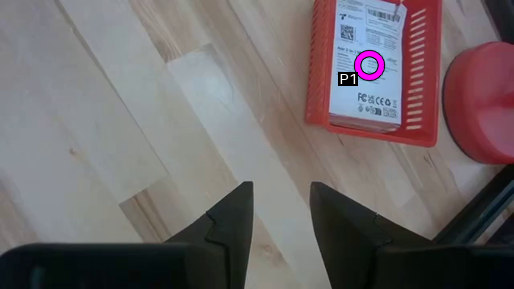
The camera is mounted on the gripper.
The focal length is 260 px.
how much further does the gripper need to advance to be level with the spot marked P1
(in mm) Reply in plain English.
The forward offset of the spot marked P1 from the gripper's fingertips along the approach axis is 147 millimeters.
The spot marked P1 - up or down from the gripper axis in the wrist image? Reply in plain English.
As shown by the wrist cam, the gripper reaches the spot marked P1 in aim by moving up.
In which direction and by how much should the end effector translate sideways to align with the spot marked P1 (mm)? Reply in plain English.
The side-to-side move that centers the gripper on the spot marked P1 is 88 millimeters right.
